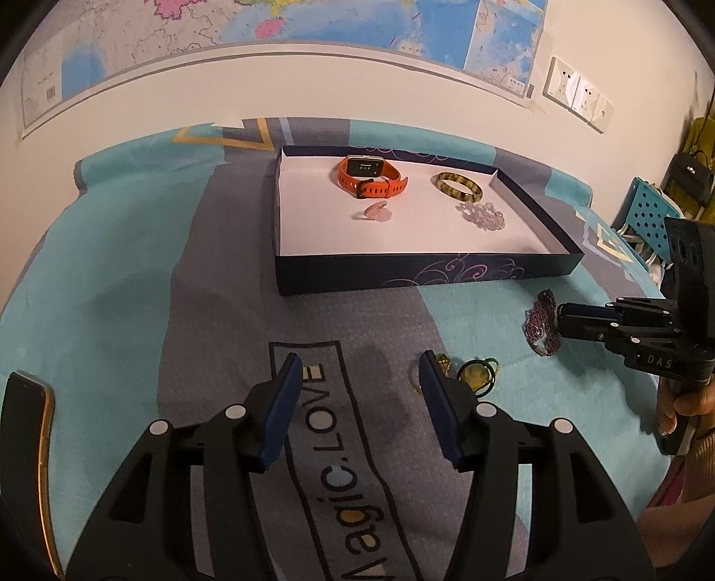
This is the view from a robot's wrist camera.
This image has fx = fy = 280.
By my estimate, the spot at pixel x=487, y=415 is 7.1 cm from the camera.
In camera coordinates, the spot at pixel x=515, y=120 has a depth of 35.9 cm.
The Euclidean distance from the spot at pixel x=302, y=270 to the spot at pixel x=487, y=415 measures 12.0 cm.
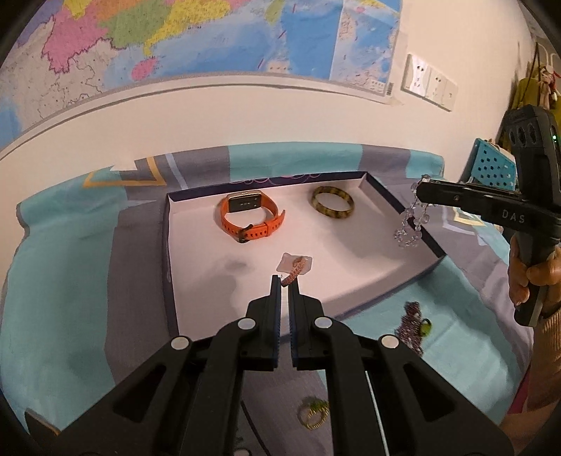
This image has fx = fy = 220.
By my estimate, the spot at pixel x=230, y=275 is 19.4 cm from the camera.
In camera coordinates, the spot at pixel x=216, y=103 has a depth of 25.6 cm.
The Euclidean distance from the spot at pixel x=216, y=103 to the spot at pixel x=241, y=236 measures 19.2 cm.
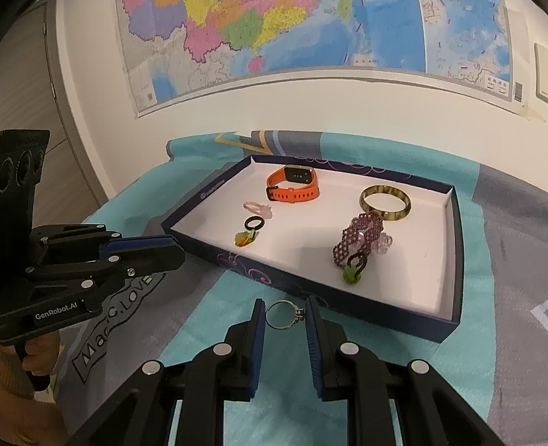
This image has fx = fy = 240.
By my estimate, the spot at pixel x=146, y=406 is 4.3 cm from the camera.
In camera coordinates, the spot at pixel x=177, y=95 has a depth of 48.6 cm.
The Euclidean distance from the spot at pixel x=177, y=95 to the spot at pixel x=352, y=266 measures 56.2 cm.
